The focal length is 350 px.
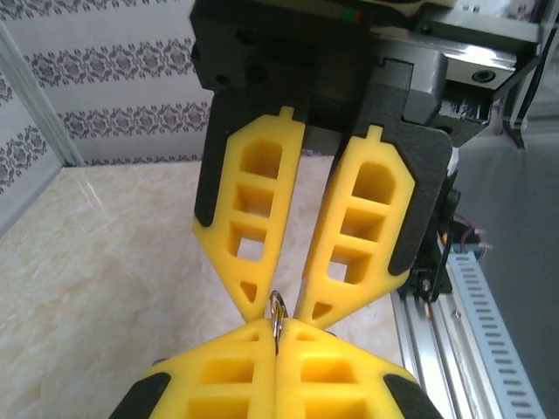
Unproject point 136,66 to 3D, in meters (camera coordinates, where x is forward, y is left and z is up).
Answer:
(0.713, 0.286, 0.304)

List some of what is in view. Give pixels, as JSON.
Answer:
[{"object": "small silver split ring", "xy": [277, 307]}]

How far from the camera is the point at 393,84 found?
91mm

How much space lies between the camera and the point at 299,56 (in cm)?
9.9

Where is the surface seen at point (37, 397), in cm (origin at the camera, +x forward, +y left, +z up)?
(42.0, 29.1, -22.9)

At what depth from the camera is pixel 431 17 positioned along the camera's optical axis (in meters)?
0.093

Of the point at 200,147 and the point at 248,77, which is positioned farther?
the point at 200,147

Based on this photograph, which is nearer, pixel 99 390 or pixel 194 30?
pixel 194 30

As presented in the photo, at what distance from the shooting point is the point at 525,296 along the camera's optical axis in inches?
17.45

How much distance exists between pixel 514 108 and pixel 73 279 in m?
0.857

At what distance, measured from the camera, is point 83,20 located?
659mm

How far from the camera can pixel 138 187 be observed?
72.8 cm

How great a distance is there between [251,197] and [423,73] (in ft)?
0.192

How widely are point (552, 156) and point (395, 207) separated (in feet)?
2.433

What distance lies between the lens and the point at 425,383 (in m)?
0.382

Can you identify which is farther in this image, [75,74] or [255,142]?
[75,74]

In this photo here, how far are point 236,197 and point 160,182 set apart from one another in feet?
2.209

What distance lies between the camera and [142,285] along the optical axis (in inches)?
20.97
